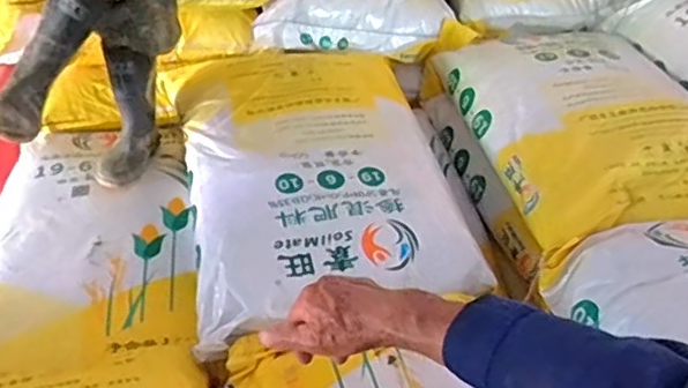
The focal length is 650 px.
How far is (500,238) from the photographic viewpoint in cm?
140.1

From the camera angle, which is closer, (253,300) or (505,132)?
(253,300)

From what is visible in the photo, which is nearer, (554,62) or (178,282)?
(178,282)

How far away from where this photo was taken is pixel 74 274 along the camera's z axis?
3.894 feet

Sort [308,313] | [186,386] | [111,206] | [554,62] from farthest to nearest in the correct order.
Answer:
[554,62], [111,206], [186,386], [308,313]

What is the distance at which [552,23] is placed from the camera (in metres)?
1.78

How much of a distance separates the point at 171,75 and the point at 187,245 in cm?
49.1

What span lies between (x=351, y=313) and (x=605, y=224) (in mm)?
846

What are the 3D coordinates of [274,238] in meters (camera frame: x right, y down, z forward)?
(-0.122, 0.078, 1.138)

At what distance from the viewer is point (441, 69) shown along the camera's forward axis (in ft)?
5.48

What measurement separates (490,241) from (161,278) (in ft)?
2.28

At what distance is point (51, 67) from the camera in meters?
1.18

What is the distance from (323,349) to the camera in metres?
0.54

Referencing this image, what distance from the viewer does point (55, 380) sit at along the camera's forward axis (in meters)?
0.96

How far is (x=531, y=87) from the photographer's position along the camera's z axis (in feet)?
4.60

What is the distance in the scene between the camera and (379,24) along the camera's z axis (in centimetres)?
163.9

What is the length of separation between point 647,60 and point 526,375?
1405mm

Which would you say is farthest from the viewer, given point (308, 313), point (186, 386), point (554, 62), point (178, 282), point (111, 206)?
point (554, 62)

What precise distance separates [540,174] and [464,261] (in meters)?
0.24

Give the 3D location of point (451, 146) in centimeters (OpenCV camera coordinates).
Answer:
(26.6, -11.8, 160.4)

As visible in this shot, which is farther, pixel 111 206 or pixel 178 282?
pixel 111 206

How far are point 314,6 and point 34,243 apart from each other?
815 mm

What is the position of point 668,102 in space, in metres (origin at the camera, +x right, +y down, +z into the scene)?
(0.686, -0.194, 1.374)
